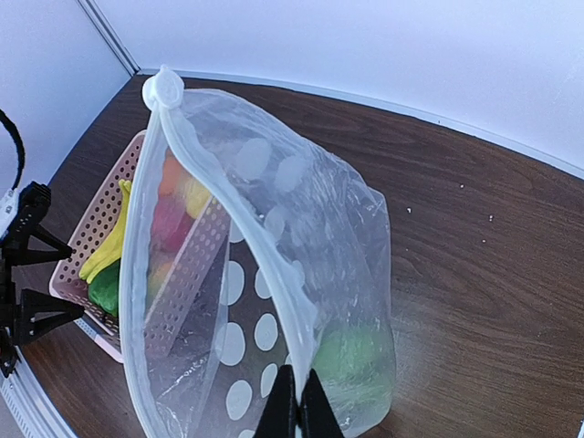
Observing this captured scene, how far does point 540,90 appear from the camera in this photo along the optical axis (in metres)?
0.30

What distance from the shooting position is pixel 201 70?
633mm

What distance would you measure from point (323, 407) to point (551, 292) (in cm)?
38.1

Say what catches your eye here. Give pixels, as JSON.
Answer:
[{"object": "zipper", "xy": [265, 255]}]

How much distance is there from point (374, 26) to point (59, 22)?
0.75 metres

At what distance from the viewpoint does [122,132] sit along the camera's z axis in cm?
59.6

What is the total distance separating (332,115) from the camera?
1.571 feet

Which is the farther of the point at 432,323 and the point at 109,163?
the point at 109,163

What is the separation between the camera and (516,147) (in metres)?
0.38

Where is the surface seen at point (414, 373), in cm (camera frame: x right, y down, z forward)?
(12.9, 17.0, 29.1)

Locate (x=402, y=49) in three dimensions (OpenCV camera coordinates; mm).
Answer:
(151, -238, 379)

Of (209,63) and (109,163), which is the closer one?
(109,163)

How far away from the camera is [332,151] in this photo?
1.463 ft

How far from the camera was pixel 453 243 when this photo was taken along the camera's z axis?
0.35 metres

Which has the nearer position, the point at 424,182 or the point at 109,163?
the point at 424,182

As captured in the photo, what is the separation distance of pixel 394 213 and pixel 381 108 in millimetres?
190

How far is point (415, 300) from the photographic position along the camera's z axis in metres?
0.33

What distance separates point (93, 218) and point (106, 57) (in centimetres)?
56.0
